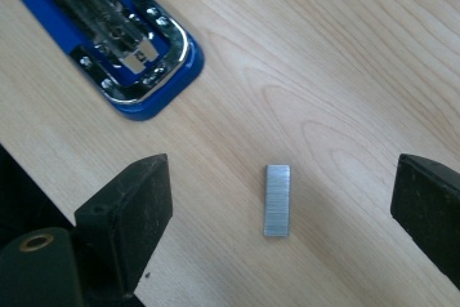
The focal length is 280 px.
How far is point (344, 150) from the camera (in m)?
0.15
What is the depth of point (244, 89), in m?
0.16
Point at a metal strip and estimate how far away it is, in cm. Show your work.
Pixel: (277, 172)
Endpoints: (277, 165), (277, 235)
Span in the image = 235 − 165 = 70 px
Actual span ≈ 3.5 cm
Distance from the camera = focal length × actual span ÷ span in the image = 280 × 3.5 ÷ 70 = 14.0 cm
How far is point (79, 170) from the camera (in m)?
0.15
